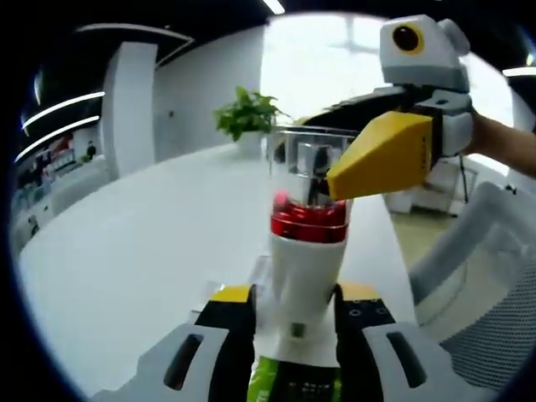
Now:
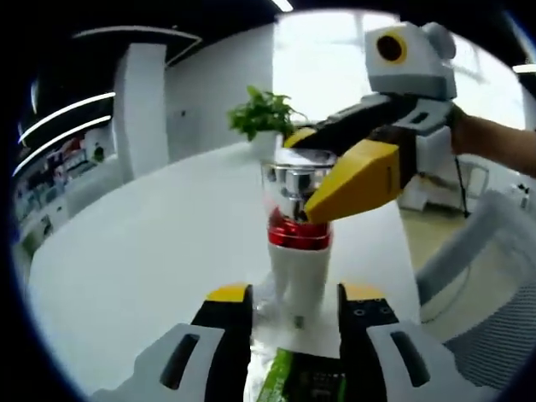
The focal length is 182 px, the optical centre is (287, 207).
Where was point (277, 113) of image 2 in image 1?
[263, 114]
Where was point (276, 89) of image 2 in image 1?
[263, 90]
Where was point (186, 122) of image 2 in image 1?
[173, 123]
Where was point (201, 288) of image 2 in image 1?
[182, 293]
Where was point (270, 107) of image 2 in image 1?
[256, 108]
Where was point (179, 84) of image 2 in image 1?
[168, 85]
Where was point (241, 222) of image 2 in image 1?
[224, 223]
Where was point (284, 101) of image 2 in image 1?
[271, 102]
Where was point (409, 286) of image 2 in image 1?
[402, 287]
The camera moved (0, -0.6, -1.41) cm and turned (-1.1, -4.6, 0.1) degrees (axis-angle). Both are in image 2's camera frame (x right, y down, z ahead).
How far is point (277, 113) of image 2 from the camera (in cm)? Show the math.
Match in image 1: (263, 114)
Lens distortion: too large to triangulate
Depth by eye ≈ 80.8 cm
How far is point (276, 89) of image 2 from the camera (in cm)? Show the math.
Match in image 1: (263, 90)
Lens distortion: too large to triangulate
Depth by eye ≈ 190.7 cm
